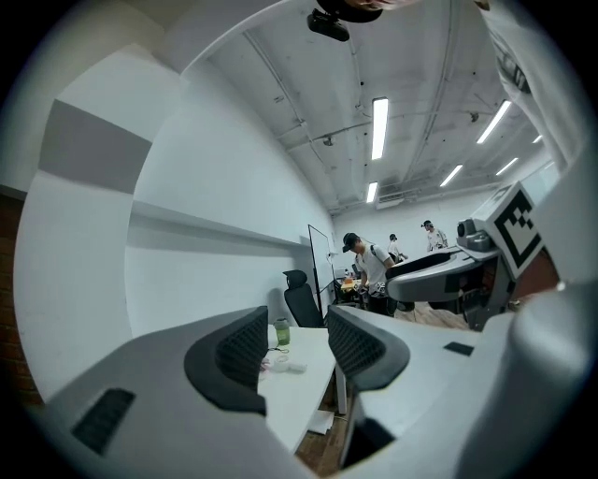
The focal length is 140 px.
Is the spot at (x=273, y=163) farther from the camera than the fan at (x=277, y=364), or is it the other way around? It would be the spot at (x=273, y=163).
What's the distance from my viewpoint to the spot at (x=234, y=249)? Looks like 0.98 metres.
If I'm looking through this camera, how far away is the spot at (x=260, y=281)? The camera is 1.17 metres from the spot at (x=260, y=281).
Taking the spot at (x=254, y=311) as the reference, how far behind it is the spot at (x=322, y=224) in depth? I'd say 3.33 metres.
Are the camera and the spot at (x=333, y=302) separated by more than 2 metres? yes
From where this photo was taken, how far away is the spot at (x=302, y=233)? It's roughly 1.94 metres from the lens.
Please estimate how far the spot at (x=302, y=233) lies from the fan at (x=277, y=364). My estimate is 1.58 metres.
